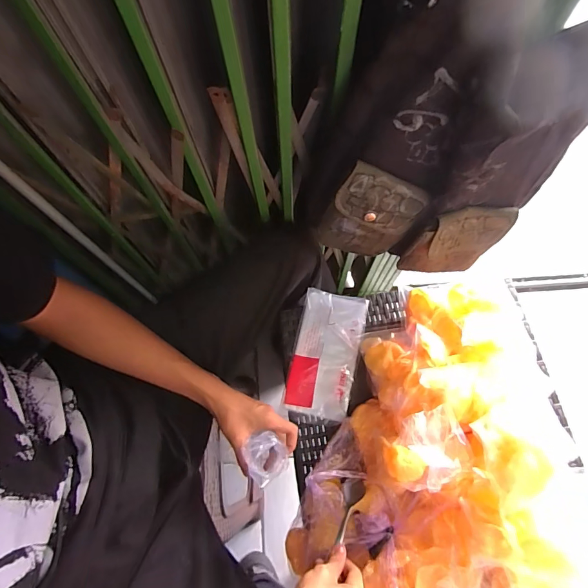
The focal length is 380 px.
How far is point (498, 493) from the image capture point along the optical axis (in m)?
0.45

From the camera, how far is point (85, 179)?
578mm

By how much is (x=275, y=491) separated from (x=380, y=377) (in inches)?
25.89

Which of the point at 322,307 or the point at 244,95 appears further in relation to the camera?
the point at 322,307

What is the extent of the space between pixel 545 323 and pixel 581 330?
10.2cm

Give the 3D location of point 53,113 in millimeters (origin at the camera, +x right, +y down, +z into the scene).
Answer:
(-313, -237, 496)

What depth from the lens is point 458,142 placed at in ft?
1.20

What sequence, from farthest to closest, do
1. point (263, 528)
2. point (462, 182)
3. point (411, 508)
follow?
point (263, 528) > point (411, 508) > point (462, 182)

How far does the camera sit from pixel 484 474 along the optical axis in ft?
1.51

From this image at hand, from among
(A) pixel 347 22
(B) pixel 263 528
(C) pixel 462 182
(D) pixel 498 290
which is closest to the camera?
(A) pixel 347 22

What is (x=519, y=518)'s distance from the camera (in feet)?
1.44

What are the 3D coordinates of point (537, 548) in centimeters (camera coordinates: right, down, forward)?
(27.4, 28.6, 42.6)

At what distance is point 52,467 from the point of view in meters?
0.36

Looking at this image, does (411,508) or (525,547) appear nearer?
(525,547)

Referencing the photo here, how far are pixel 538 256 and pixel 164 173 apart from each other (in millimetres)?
1145

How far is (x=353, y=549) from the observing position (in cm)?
51.0

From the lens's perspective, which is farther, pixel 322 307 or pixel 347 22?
pixel 322 307

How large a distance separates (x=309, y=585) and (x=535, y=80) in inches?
21.08

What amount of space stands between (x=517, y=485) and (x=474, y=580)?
14.3 centimetres

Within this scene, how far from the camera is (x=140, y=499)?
449 mm

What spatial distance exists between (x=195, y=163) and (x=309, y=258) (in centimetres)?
22.7

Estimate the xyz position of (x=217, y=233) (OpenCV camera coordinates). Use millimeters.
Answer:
(-146, -117, 727)

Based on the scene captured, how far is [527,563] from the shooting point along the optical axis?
1.403 ft
